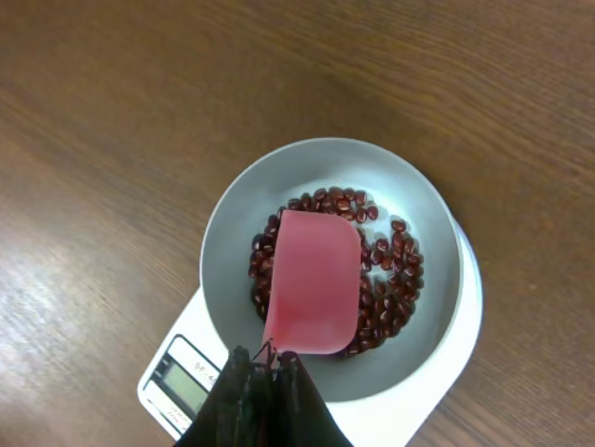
Taking depth into account, the point at (340, 414) and the point at (89, 157) are 28 centimeters apart.
As for the point at (340, 414) and the point at (41, 394), the farther away is the point at (41, 394).
The distance from the camera to the point at (253, 369) is 8 centimeters.
The camera's distance to the point at (71, 80) is greater than its distance to the point at (482, 225) by 10 centimeters.
In the depth comparison of the point at (216, 219) and the point at (89, 157), the closer one is the point at (216, 219).
Measured point to point, the point at (71, 80) and the point at (482, 225) are 36 centimeters apart.
